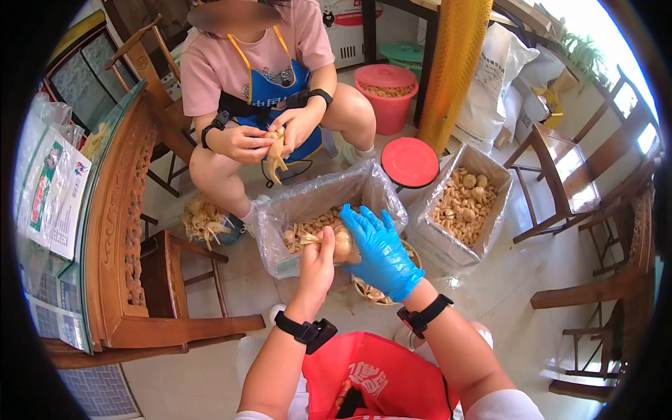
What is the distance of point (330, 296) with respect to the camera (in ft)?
2.662

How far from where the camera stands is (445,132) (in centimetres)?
81.8

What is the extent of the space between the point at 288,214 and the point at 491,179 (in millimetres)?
797

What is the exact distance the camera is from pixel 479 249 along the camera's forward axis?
1.827 feet

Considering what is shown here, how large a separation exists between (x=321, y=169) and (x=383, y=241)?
82.5 centimetres

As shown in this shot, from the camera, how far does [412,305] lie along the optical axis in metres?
0.279

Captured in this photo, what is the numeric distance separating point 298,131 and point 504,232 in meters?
0.987

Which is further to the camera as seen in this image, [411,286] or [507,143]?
[507,143]

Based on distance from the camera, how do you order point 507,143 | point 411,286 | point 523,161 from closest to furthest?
1. point 411,286
2. point 523,161
3. point 507,143

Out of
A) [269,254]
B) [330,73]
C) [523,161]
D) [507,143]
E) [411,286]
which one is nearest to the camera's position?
[411,286]

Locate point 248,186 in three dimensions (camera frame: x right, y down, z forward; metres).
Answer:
(-0.476, -0.111, 1.028)

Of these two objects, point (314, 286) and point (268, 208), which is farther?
point (268, 208)

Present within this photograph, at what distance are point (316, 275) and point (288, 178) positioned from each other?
0.819m

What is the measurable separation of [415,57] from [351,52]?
47.1 centimetres

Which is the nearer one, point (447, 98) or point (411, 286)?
point (411, 286)

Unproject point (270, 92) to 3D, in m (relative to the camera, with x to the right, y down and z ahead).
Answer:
(-0.216, -0.352, 0.559)

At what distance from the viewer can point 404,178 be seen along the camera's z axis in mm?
728

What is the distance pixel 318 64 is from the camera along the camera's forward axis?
0.491 m

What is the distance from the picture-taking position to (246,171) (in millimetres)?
1004

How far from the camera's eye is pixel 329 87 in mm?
491

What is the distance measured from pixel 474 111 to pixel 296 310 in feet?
3.394

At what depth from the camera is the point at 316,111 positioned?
0.438 meters

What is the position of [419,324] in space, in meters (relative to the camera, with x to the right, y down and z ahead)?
(0.119, 0.178, 0.278)
